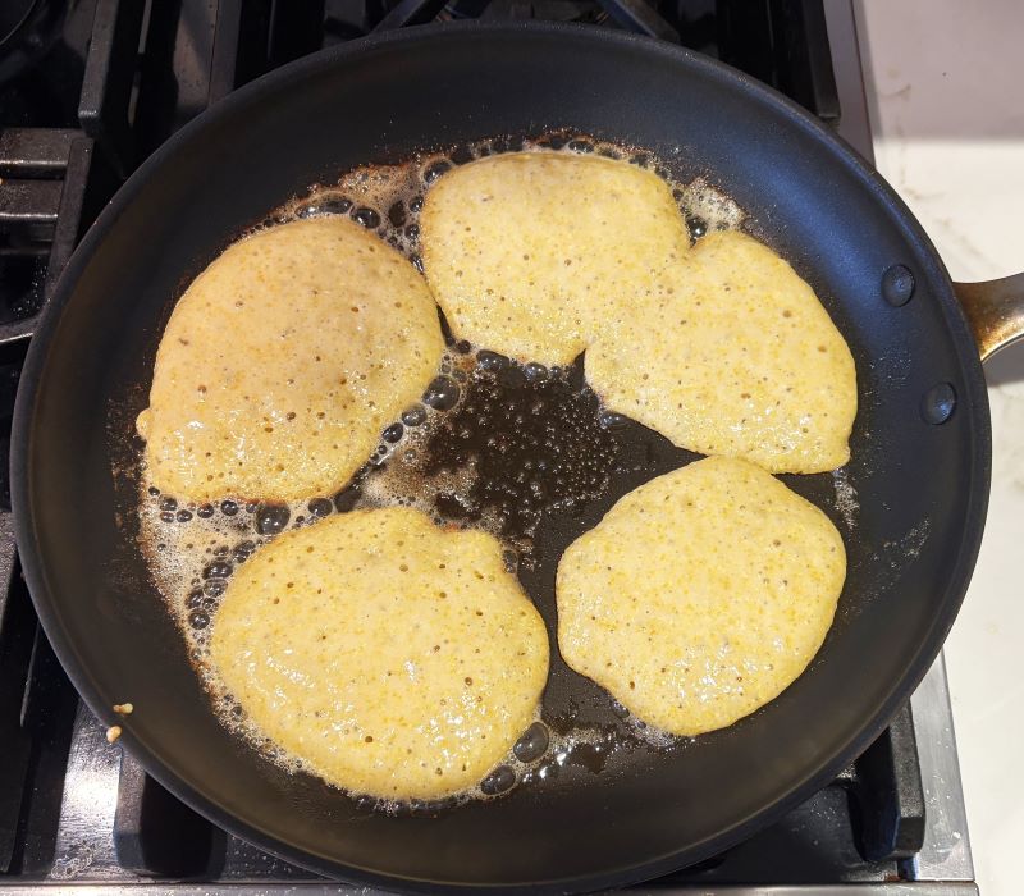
14 cm wide hole, the cornbread pancake at (384, 653) pass or not
[A] No
[B] Yes
=> [B]
